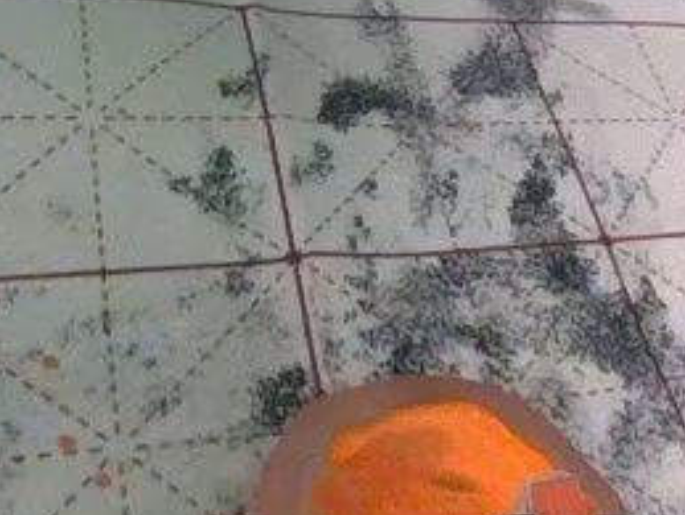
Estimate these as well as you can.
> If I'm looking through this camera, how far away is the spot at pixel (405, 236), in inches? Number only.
12.0
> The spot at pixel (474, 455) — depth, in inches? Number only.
9.9
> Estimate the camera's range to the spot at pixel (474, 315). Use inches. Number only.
11.6
